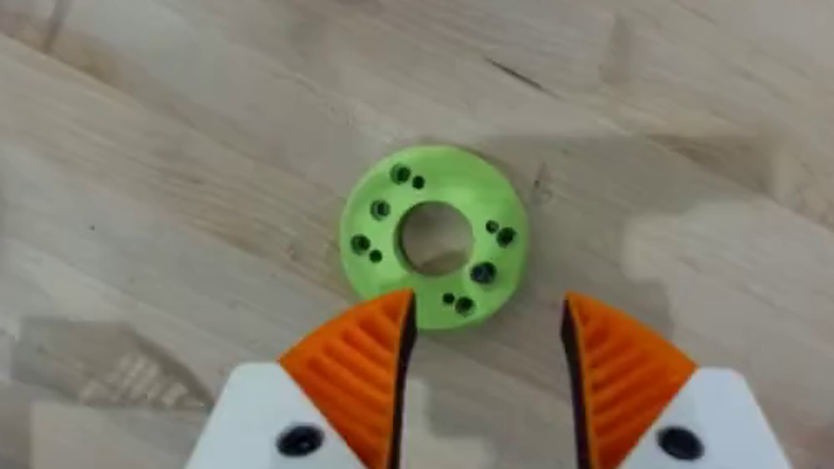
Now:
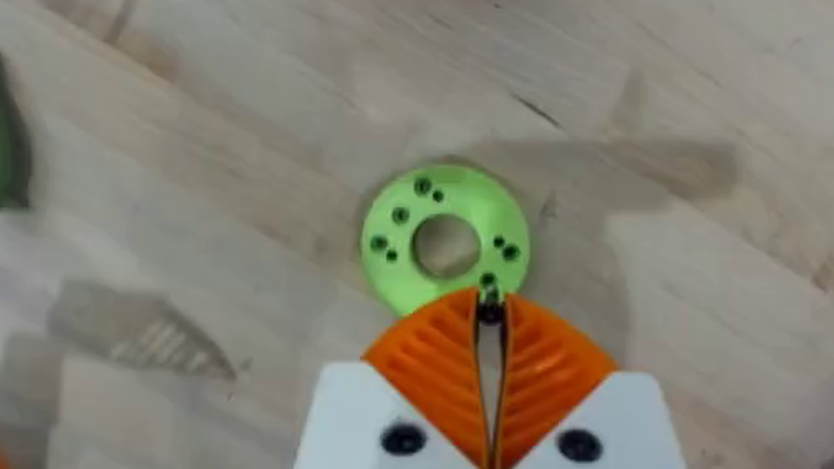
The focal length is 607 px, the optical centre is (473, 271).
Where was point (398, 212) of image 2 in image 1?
[378, 206]
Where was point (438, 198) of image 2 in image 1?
[420, 185]
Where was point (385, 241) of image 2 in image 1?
[366, 239]
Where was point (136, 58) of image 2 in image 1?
[76, 67]
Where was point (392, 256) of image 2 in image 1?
[376, 255]
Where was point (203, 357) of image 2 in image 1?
[180, 389]
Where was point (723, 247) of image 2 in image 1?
[744, 208]
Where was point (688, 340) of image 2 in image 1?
[716, 317]
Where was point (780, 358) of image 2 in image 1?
[823, 328]
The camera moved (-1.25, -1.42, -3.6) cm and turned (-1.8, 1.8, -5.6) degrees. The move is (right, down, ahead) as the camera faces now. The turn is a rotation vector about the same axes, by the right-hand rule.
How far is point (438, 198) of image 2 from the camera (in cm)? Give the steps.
In image 1: (420, 185)
Lens distortion: small
With the camera's turn undone = (420, 185) rotated by (1.8, -1.8, 5.6) degrees = (410, 159)
Disparity in y = 159 - 198 = -39 px
Pixels from centre = 159 - 271 = -112 px
Depth = (focal length × move down - pixels from centre × move ahead) / disparity = (607 × (-1.42) - (-112) × (-3.6)) / (-39) = (-861.94 - 403.2) / (-39) = -1265.14 / (-39) = 32.4 cm
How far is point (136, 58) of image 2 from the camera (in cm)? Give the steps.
In image 1: (76, 67)
Lens distortion: small
With the camera's turn undone = (76, 67) rotated by (1.8, -1.8, 5.6) degrees = (67, 1)
Disparity in x = 67 - 136 = -69 px
Pixels from centre = 67 - 473 = -406 px
Depth = (focal length × move right - pixels from centre × move ahead) / disparity = (607 × (-1.25) - (-406) × (-3.6)) / (-69) = (-758.75 - 1461.6) / (-69) = -2220.35 / (-69) = 32.2 cm
